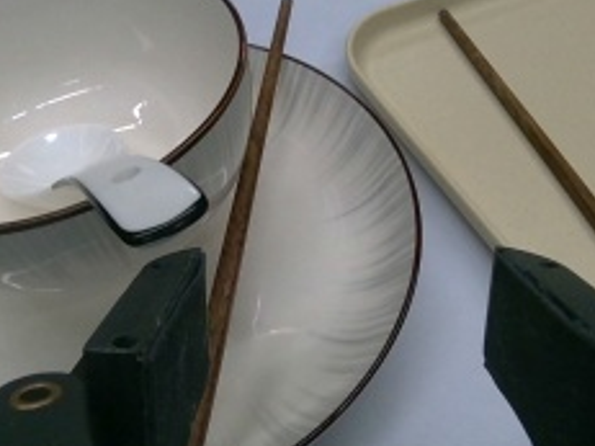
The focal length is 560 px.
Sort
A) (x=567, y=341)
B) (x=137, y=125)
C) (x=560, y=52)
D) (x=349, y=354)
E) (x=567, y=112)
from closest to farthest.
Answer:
(x=567, y=341) → (x=349, y=354) → (x=137, y=125) → (x=567, y=112) → (x=560, y=52)

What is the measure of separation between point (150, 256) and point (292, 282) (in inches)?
2.15

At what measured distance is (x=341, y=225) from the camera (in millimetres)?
195

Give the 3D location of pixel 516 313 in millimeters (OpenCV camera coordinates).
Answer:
(35, 14, 88)

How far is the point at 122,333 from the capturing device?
0.236ft

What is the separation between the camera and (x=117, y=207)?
0.102 metres

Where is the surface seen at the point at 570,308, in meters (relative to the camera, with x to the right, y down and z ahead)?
(0.038, 0.012, 0.077)

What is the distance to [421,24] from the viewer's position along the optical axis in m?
0.273

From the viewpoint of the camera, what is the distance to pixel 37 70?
0.632 ft

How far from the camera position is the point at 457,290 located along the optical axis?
0.622 feet

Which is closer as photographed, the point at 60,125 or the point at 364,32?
the point at 60,125

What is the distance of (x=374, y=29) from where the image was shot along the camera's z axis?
0.265m

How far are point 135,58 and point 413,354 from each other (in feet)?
0.456

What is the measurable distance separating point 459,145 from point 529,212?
1.56 inches

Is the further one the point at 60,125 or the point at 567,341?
the point at 60,125

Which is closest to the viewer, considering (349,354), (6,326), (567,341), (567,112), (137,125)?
(567,341)

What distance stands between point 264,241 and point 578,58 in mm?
170

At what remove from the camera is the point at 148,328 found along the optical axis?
0.240ft

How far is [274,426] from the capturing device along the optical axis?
0.487ft

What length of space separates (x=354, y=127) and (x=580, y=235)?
89mm

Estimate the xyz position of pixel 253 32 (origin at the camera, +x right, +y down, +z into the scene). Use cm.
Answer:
(-2.1, -9.3, 27.9)

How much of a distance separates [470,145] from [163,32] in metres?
0.124

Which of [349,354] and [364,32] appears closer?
[349,354]
